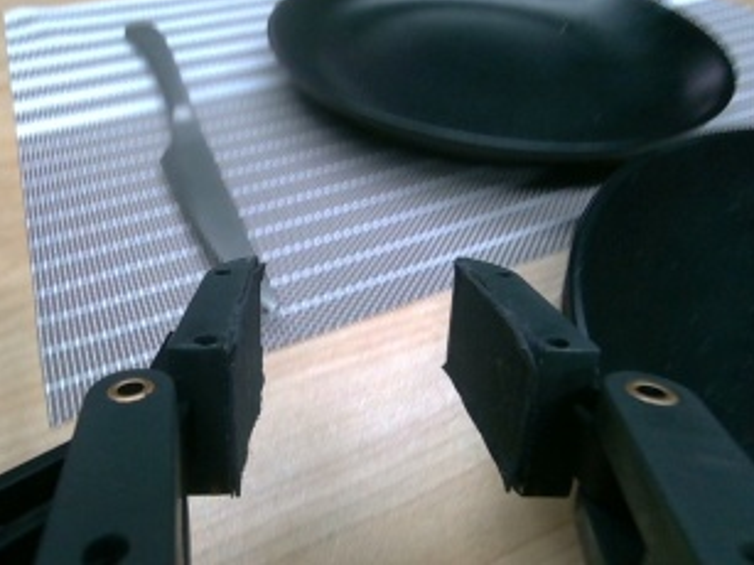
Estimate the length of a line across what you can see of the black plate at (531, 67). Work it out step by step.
Actual size ≈ 19.4 cm
Opposite edges: (288, 68), (730, 68)
Apparent size = 730 - 288 = 442 px
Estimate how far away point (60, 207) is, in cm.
20.3
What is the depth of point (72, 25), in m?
0.318
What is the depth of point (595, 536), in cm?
6.3
